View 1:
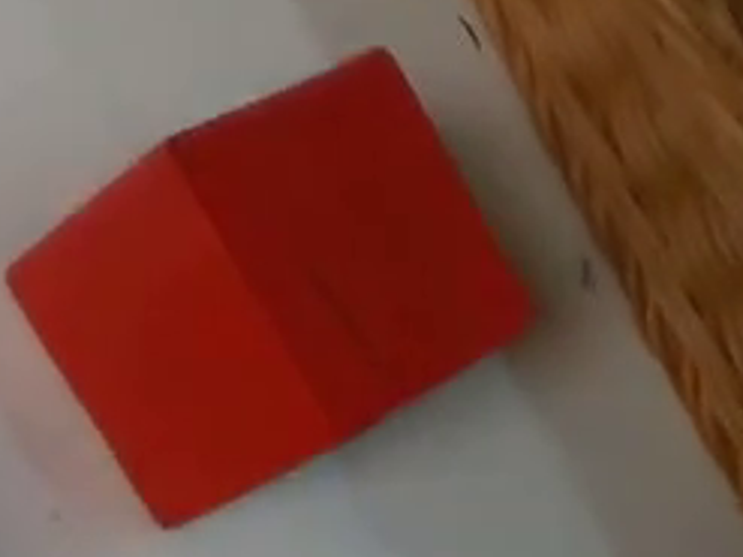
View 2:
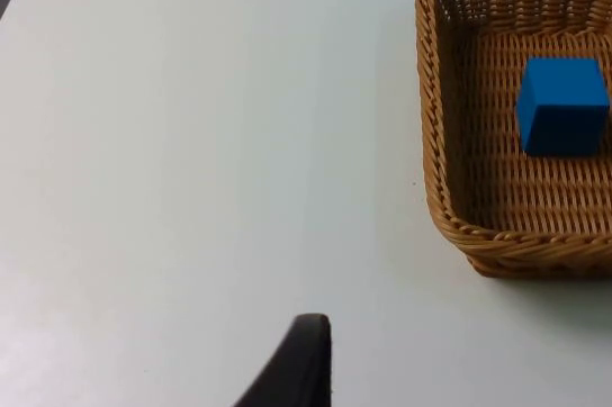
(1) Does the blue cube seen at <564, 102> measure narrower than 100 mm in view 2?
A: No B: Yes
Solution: B
